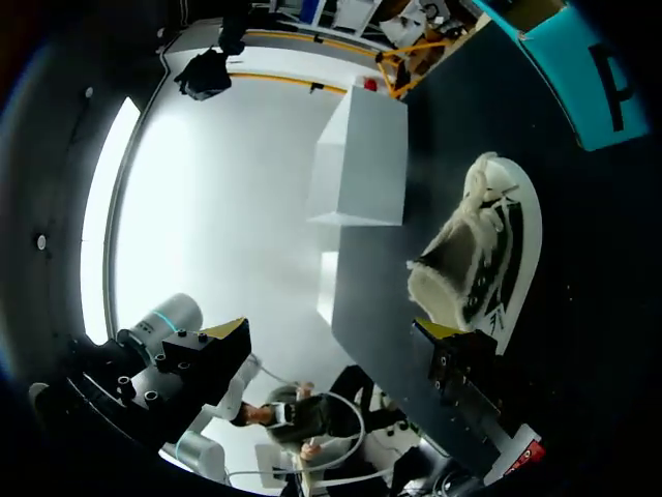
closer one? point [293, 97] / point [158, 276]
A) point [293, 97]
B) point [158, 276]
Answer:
B) point [158, 276]
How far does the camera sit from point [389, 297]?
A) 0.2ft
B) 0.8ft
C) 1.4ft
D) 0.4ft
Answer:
C) 1.4ft
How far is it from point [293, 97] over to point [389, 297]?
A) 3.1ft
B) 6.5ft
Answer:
B) 6.5ft
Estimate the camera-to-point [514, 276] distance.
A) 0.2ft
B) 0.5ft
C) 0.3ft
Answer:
B) 0.5ft
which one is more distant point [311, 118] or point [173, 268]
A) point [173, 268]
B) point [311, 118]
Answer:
B) point [311, 118]
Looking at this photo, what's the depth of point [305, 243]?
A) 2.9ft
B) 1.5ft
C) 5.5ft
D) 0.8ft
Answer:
C) 5.5ft
